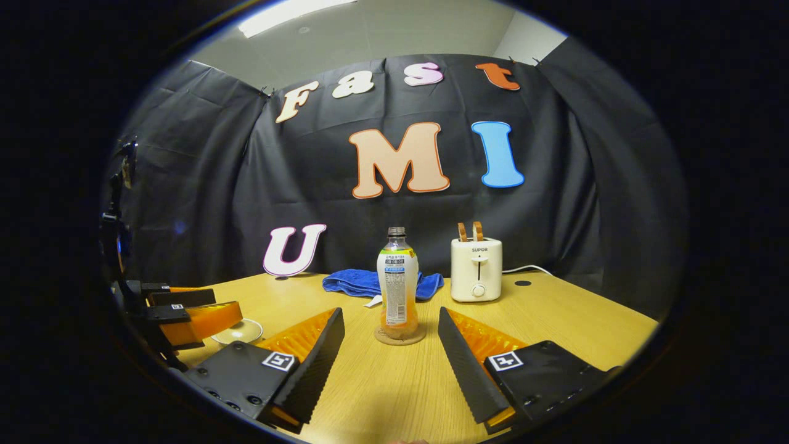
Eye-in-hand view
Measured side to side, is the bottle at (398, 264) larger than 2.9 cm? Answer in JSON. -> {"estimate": true}
